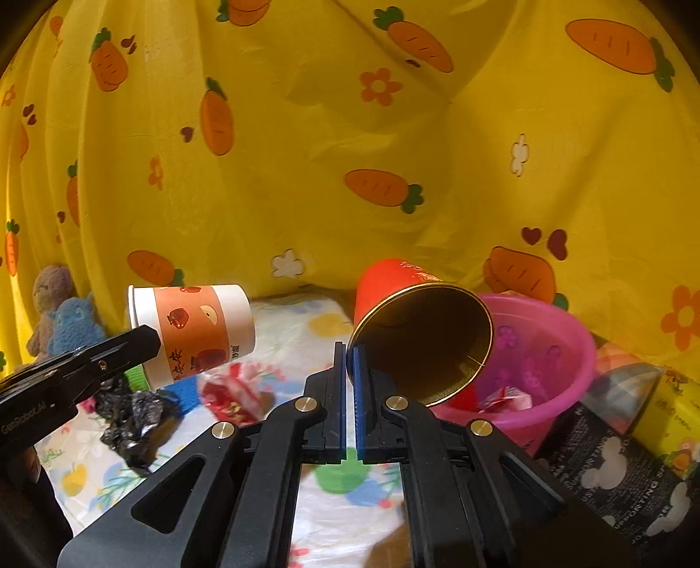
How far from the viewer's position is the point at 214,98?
1.177ft

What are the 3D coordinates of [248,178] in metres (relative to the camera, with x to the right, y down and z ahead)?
(-0.179, -0.193, 0.434)

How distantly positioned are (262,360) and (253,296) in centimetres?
19.8

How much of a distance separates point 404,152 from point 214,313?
19.58 inches

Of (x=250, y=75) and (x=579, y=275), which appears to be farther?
(x=250, y=75)

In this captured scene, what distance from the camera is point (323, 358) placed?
392mm

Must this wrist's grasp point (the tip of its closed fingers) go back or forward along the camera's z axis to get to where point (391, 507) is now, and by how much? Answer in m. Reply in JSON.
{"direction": "forward", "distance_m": 0.040}

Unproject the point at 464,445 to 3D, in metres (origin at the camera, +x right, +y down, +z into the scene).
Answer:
(0.034, 0.046, 0.064)

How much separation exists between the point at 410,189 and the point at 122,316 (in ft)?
2.359

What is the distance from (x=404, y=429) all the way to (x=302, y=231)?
477mm

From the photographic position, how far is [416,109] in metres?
0.454

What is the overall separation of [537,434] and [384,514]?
0.501ft

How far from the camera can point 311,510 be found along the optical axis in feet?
0.576

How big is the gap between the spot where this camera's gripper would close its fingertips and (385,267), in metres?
0.065

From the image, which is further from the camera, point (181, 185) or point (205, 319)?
point (181, 185)

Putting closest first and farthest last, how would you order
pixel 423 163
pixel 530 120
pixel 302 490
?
pixel 302 490 → pixel 530 120 → pixel 423 163

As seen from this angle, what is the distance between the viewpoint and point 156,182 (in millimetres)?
462

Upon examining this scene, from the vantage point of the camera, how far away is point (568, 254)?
315mm

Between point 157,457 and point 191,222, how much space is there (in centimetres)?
41.9

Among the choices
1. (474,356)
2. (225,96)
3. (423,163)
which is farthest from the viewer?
(423,163)

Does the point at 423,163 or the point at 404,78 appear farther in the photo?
the point at 423,163

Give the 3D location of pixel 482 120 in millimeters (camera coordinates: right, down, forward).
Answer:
(248, -307, 386)

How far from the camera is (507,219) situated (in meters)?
0.396

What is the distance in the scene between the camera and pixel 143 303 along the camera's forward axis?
12.8 cm

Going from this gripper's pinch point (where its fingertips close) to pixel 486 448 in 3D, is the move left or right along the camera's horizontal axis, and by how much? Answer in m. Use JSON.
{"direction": "right", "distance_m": 0.036}

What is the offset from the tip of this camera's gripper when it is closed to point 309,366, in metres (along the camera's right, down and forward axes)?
(-0.056, 0.080, 0.249)

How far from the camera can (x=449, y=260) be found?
592 millimetres
